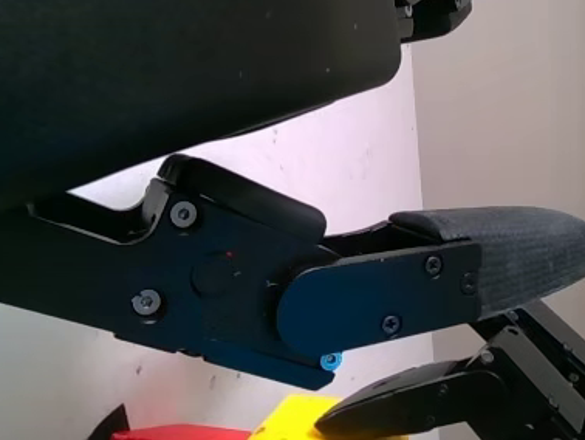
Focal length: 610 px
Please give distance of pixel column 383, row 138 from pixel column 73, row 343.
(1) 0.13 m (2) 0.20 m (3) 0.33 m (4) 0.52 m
(3) 0.33 m
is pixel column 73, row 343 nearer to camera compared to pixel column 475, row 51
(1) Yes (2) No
(1) Yes
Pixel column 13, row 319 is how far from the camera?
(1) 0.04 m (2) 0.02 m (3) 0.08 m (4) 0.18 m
(4) 0.18 m
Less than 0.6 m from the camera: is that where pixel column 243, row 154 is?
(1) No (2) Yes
(2) Yes
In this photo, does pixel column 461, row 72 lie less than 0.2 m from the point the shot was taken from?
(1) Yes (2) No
(2) No
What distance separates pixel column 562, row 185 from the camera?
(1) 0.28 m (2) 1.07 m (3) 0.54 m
(3) 0.54 m
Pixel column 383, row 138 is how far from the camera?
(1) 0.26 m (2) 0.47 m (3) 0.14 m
(2) 0.47 m
